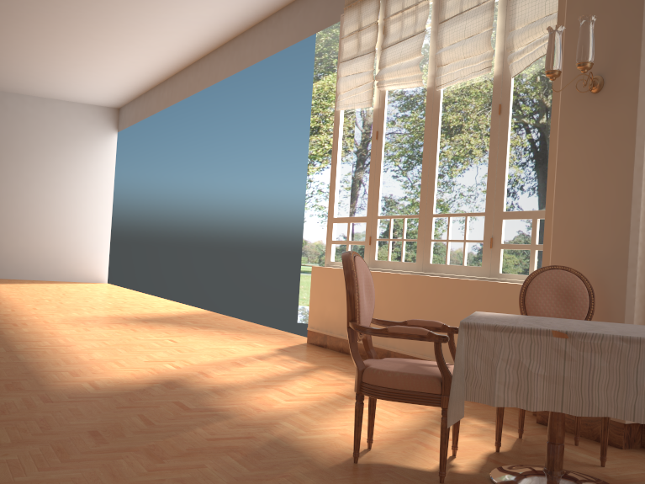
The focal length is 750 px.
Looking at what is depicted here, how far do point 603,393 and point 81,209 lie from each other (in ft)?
50.0

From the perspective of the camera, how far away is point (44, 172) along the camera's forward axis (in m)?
16.1

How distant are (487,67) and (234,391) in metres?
3.07

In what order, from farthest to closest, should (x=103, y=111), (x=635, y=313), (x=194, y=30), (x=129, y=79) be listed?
(x=103, y=111) → (x=129, y=79) → (x=194, y=30) → (x=635, y=313)

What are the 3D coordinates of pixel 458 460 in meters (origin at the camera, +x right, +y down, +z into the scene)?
(0.63, 1.00, 3.46)

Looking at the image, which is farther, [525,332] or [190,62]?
[190,62]

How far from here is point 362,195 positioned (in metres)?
7.27

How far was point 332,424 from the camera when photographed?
3995mm

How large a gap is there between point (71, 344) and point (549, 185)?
13.6ft

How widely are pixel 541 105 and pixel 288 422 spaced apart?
114 inches

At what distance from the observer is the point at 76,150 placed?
54.0 ft

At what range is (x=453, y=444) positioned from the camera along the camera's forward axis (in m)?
3.52

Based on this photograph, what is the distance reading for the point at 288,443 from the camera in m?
3.53

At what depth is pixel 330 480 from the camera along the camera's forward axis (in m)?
2.99

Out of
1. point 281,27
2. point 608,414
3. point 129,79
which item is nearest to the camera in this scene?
point 608,414

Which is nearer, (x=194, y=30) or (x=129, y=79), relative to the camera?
(x=194, y=30)

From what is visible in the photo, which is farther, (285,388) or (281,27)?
(281,27)

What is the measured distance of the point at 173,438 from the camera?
3446 mm

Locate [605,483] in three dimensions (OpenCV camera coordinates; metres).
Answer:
(1.19, 1.02, 3.19)

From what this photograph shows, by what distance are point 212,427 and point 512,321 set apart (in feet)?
5.23

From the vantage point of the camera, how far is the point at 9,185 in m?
15.8

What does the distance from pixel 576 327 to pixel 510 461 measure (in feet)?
2.75

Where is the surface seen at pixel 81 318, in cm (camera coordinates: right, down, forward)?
(-282, 90, 862)
